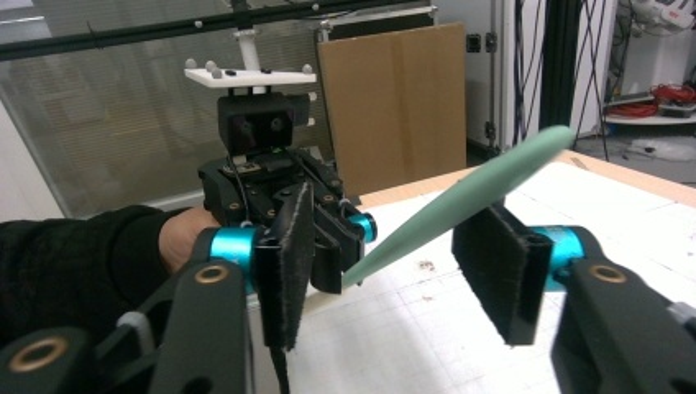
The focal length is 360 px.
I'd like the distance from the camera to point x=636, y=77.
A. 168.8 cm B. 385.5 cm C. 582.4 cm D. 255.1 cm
D
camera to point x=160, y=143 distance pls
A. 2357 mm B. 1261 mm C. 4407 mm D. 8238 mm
A
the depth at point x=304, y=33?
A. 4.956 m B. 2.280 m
B
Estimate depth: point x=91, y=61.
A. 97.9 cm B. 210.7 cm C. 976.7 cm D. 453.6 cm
B
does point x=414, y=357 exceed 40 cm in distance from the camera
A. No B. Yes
A
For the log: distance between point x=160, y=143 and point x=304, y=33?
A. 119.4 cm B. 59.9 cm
A
